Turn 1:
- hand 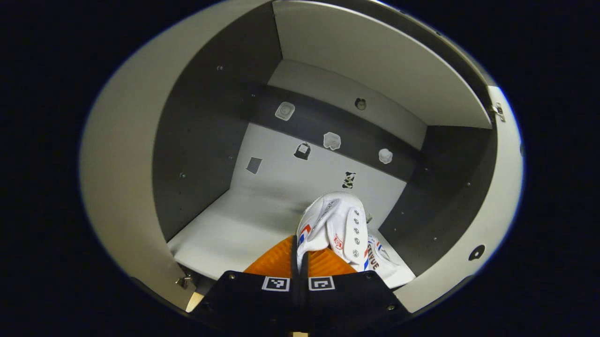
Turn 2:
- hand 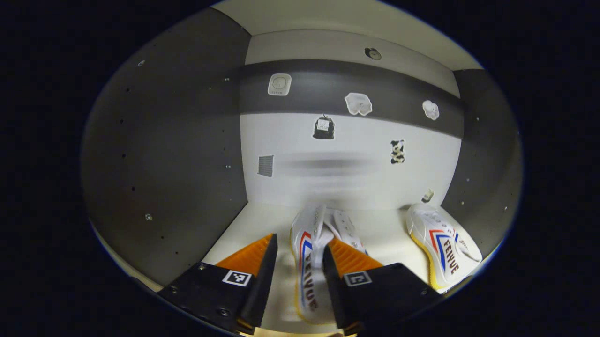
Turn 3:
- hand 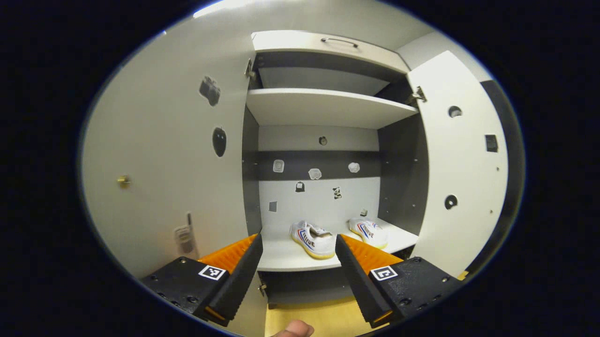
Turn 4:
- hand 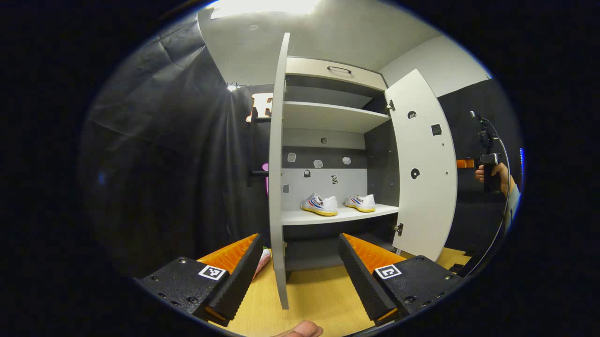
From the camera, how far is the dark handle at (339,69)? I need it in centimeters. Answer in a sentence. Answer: The camera's distance to the dark handle at (339,69) comes out to 51.6 centimetres.
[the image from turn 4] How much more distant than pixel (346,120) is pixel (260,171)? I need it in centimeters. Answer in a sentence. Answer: Subtracting the depth of pixel (346,120) from that of pixel (260,171) gives 35.0 centimetres.
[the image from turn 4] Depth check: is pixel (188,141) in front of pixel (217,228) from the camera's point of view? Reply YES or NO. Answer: YES
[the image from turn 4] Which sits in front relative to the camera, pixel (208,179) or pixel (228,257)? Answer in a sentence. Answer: Looking at pixel (208,179) and pixel (228,257), the camera sits closer to pixel (228,257).
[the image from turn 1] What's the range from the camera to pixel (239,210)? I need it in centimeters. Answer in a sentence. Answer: The camera is separated from pixel (239,210) by 30.1 centimetres.
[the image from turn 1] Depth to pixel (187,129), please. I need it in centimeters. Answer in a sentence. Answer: Pixel (187,129) has a depth from the camera of 12.6 centimetres.
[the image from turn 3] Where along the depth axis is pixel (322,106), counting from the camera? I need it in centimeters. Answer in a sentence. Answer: The range from the camera to pixel (322,106) is 35.5 centimetres.
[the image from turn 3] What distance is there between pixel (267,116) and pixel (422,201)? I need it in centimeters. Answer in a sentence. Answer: The vector from pixel (267,116) to pixel (422,201) has a length of 52.8 centimetres.
